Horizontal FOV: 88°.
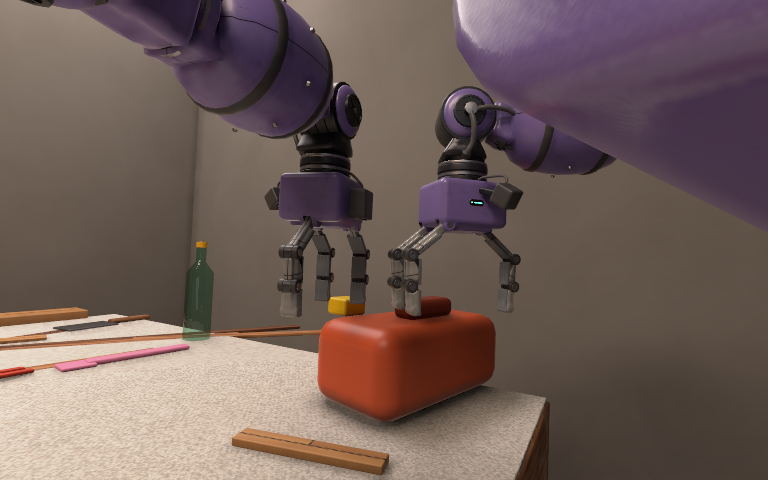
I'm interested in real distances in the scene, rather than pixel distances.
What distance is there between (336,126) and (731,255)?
114.1 cm

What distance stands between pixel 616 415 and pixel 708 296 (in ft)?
1.366

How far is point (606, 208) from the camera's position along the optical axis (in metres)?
1.187

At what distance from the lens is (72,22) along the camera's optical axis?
5.289ft

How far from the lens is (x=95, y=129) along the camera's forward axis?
169.2 centimetres

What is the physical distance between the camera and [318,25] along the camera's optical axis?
1759mm

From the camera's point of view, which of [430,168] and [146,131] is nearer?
[430,168]

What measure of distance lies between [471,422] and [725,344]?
87.7 cm

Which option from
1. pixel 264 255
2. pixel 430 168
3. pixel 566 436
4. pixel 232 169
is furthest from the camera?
pixel 232 169

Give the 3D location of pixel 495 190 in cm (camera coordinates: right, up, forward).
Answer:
(12.4, 5.5, 44.1)

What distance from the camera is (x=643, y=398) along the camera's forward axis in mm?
1118

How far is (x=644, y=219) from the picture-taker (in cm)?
114.0

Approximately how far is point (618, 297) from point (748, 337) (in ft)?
0.982

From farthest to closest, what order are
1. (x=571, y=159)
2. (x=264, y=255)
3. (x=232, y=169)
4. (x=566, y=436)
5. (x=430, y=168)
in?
(x=232, y=169)
(x=264, y=255)
(x=430, y=168)
(x=566, y=436)
(x=571, y=159)

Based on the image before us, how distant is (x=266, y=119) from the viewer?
367 mm

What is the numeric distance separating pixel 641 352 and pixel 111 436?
4.097ft

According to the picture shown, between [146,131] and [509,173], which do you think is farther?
[146,131]

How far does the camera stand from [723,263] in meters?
1.050

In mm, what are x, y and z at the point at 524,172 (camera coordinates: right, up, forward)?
(463, 222, 1305)

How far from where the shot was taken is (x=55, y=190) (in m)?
1.572

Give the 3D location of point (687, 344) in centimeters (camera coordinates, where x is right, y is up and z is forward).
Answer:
(82.6, -28.4, 107.8)

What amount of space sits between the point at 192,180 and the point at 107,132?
442 millimetres
